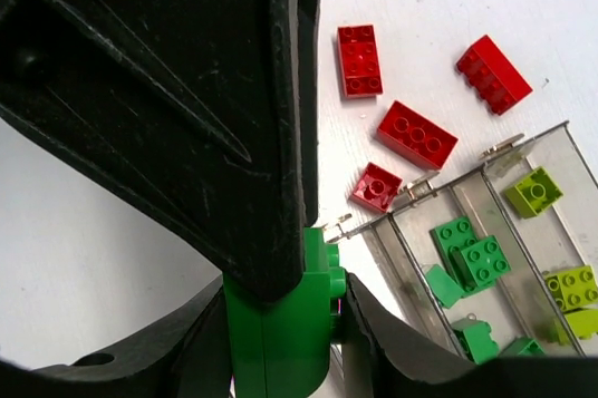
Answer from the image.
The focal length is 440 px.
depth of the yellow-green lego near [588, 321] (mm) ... 348
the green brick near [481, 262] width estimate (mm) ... 35
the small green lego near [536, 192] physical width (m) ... 0.038
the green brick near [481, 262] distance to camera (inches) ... 13.6
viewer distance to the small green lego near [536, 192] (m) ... 0.380
